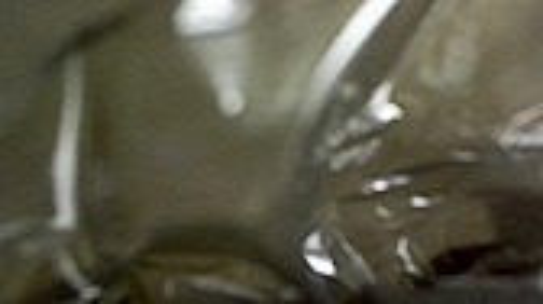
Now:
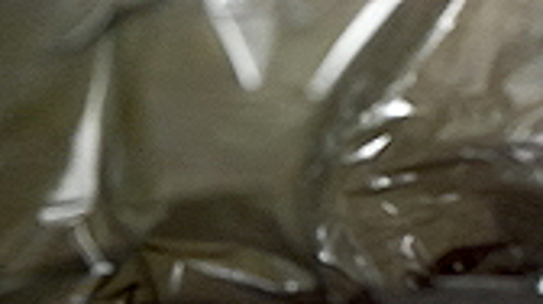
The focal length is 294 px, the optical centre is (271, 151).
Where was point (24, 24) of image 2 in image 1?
out of view
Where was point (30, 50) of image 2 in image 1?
out of view
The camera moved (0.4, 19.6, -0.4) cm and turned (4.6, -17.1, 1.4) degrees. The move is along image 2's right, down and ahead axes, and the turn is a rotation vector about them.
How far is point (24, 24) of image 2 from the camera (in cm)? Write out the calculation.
In image 1: out of view, so can't triangulate
Depth by eye: about 11.6 cm
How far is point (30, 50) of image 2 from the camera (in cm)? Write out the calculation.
In image 1: out of view, so can't triangulate
Depth by eye: about 11.6 cm
